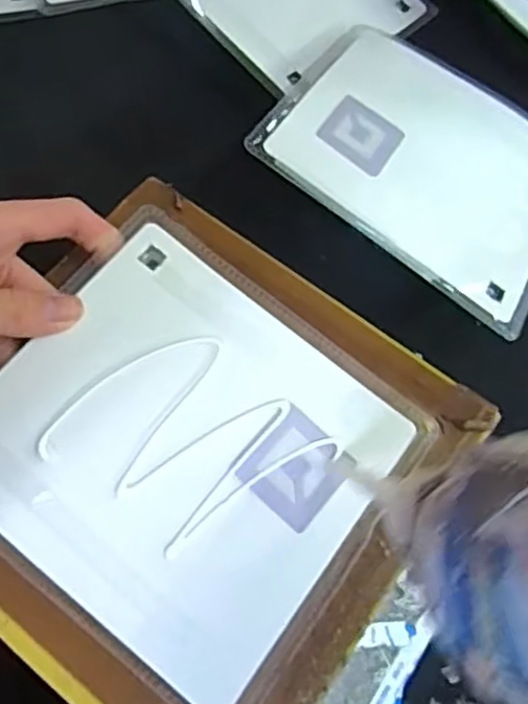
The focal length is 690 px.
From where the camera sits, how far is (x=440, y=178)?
0.38m

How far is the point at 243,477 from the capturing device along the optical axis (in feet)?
0.97

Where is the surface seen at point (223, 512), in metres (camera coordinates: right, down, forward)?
(-0.017, 0.066, 0.291)

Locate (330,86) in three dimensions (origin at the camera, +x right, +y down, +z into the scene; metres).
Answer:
(0.038, -0.150, 0.381)

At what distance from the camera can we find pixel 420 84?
0.40 m

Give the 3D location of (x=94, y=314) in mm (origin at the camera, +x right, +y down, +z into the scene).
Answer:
(-76, -17, 310)

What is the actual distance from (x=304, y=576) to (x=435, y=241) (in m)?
0.18

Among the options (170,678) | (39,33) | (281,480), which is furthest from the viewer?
(39,33)

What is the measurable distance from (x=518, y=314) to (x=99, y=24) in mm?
324

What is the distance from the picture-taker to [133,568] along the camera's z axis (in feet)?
0.92

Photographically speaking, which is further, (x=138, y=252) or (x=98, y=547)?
(x=138, y=252)

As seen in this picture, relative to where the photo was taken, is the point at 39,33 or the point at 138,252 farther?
the point at 39,33

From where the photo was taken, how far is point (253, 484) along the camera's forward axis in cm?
29.6

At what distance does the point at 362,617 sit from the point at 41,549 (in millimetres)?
129

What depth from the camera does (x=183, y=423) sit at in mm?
300

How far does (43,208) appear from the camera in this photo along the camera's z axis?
11.84 inches

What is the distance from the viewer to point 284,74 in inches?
16.31

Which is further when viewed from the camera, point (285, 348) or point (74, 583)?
point (285, 348)

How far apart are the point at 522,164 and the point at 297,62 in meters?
0.15

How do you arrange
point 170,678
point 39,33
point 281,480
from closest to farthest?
point 170,678
point 281,480
point 39,33

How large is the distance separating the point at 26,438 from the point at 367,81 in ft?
0.88

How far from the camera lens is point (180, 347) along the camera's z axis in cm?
30.9

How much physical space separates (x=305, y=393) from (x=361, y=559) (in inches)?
2.84
